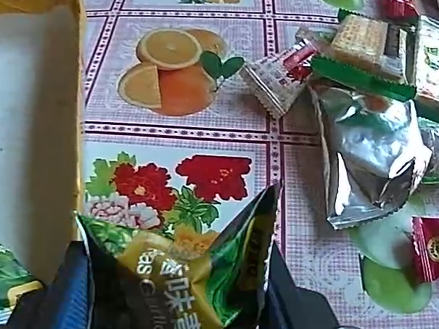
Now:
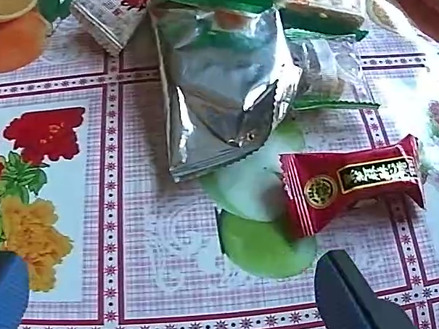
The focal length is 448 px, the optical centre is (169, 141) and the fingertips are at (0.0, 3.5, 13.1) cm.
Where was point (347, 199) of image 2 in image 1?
out of view
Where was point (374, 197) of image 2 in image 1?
out of view
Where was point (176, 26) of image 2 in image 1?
[336, 103]
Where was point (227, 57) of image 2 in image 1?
[376, 134]
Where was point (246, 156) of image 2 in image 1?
[386, 215]
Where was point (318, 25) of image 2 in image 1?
out of view
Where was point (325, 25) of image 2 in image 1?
out of view
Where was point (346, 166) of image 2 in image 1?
out of view
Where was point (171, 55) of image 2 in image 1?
[331, 126]
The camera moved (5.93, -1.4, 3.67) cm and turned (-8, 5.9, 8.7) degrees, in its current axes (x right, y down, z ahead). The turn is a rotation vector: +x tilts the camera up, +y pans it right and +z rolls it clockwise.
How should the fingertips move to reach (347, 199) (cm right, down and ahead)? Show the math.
Same point in image 1: out of view, so can't triangulate
Depth ≈ 16.4 cm
Right of the camera ≈ 7.0 cm
Down from the camera ≈ 2.2 cm
Offset = (right, down, depth) − fingertips = (7.0, 2.2, 16.4) − (0.0, 3.5, 13.1) = (7.0, -1.3, 3.3) cm
Between the fingers? no
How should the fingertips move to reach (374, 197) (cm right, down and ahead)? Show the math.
Same point in image 1: out of view, so can't triangulate
Depth ≈ 16.7 cm
Right of the camera ≈ 8.3 cm
Down from the camera ≈ 2.3 cm
Offset = (right, down, depth) − fingertips = (8.3, 2.3, 16.7) − (0.0, 3.5, 13.1) = (8.3, -1.2, 3.6) cm
Between the fingers? no
